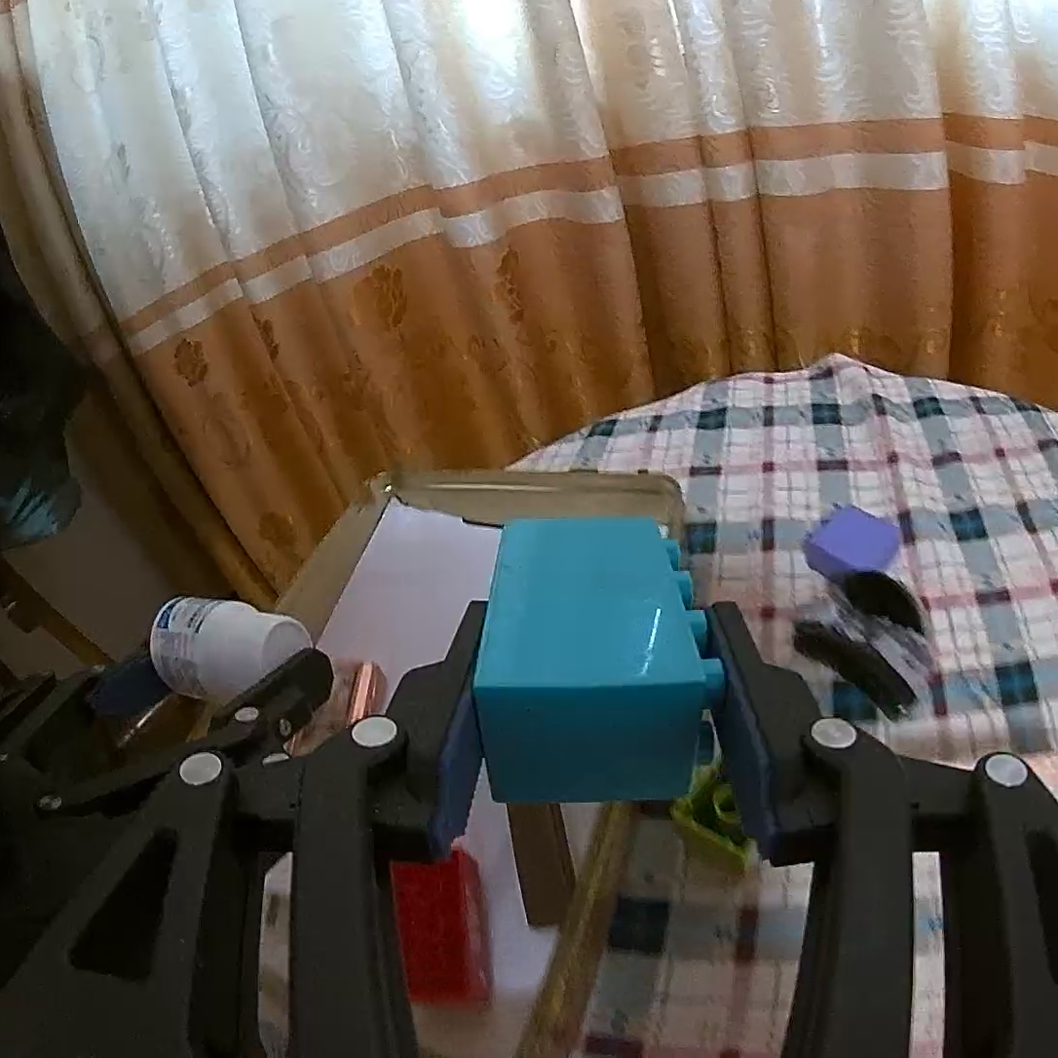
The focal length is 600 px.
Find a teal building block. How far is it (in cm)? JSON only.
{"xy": [593, 682], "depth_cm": 9.2}
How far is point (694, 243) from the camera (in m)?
0.557
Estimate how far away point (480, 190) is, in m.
0.554
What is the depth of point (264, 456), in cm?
89.0
